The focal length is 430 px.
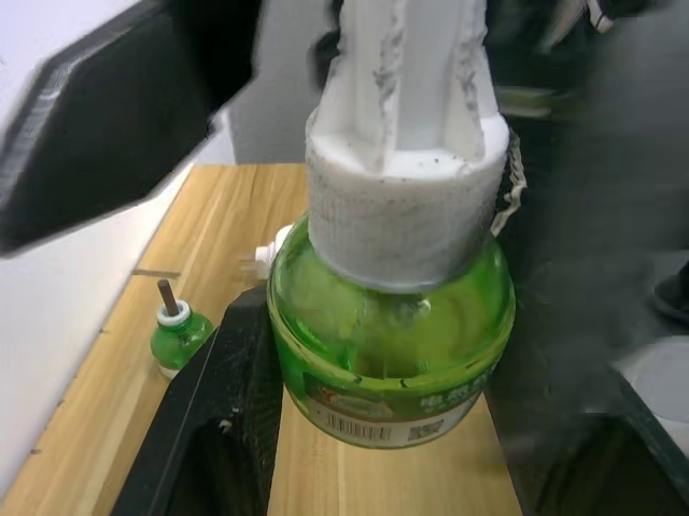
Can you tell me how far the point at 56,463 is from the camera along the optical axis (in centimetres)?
25.4

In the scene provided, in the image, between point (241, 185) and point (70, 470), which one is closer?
point (70, 470)

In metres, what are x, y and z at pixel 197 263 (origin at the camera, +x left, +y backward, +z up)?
(0.135, -0.402, -0.009)

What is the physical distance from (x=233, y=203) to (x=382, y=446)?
451 mm

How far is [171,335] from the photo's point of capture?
279mm

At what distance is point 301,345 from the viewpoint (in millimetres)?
65

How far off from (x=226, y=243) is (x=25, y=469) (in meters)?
0.23

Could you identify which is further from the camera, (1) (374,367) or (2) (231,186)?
(2) (231,186)

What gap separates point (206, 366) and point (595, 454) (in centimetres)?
5.9

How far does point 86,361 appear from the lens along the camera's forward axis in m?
0.31

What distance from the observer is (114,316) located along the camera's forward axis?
0.35m

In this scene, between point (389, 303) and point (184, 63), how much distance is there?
0.05 m

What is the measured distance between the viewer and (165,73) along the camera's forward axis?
2.70 inches

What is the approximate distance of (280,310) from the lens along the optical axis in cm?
6.8

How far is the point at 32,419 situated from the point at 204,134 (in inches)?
10.93

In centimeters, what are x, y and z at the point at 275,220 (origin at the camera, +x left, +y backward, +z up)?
(7.2, -46.1, 3.6)

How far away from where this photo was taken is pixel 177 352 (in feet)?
0.93

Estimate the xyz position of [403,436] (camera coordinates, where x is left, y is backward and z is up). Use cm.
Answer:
(-1.0, -6.8, -2.9)

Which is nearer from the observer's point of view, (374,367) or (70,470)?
(374,367)

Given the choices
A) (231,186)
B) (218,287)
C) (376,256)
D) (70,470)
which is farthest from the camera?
(231,186)

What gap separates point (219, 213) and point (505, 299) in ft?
1.45

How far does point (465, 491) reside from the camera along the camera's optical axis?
0.23 m

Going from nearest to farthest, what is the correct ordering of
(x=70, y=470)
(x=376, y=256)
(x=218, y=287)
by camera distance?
(x=376, y=256) → (x=70, y=470) → (x=218, y=287)
